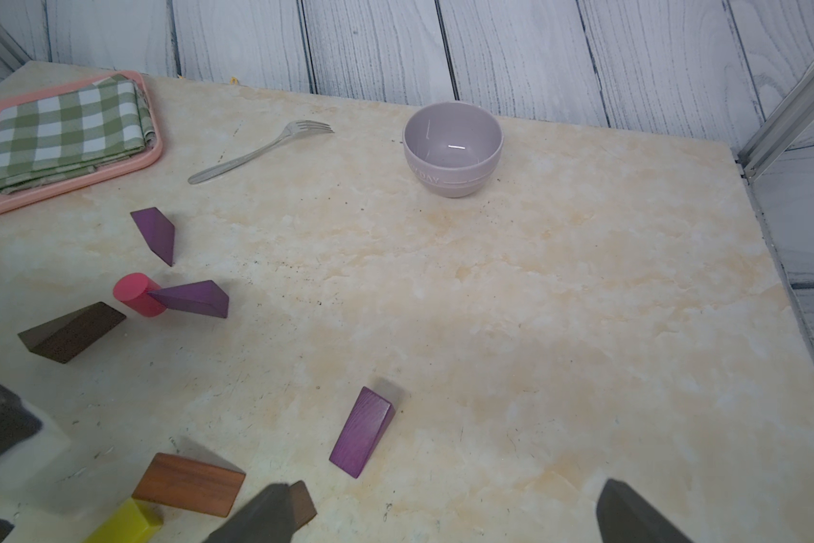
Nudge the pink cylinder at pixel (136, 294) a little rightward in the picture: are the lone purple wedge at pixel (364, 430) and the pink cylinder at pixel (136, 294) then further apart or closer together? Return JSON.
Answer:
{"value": "closer together"}
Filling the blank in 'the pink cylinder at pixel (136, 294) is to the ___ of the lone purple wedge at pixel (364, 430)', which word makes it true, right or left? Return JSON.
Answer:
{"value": "left"}
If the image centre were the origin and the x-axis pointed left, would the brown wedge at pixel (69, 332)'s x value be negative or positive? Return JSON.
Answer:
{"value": "positive"}
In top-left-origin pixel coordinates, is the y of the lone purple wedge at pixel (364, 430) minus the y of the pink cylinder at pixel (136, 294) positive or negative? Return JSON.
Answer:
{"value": "positive"}
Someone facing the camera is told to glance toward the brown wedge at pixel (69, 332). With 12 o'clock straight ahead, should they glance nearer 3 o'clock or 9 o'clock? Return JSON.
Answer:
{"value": "3 o'clock"}
